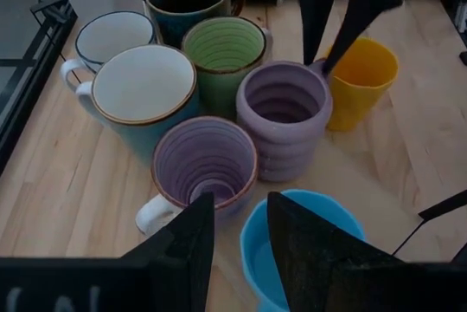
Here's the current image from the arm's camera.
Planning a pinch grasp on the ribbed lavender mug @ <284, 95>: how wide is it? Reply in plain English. Roughly 0.076m.
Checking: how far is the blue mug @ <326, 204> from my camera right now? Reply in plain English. The depth is 0.208m.
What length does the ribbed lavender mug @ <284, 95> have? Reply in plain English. My estimate is 0.120m.
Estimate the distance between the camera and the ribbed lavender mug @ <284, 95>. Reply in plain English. I'd estimate 0.283m.
